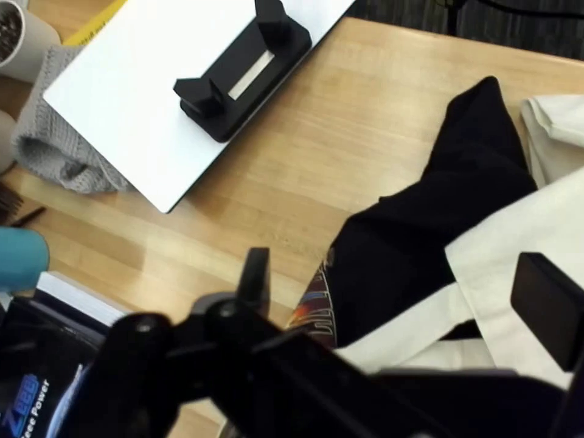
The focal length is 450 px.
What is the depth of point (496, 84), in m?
0.369
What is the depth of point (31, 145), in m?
0.484
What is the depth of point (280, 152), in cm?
45.0
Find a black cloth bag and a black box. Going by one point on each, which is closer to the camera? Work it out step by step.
Black cloth bag: at (392, 261), depth ≈ 34.2 cm
Black box: at (14, 371), depth ≈ 44.0 cm
Comparison: 34.2 < 44.0
Closer to the camera: black cloth bag
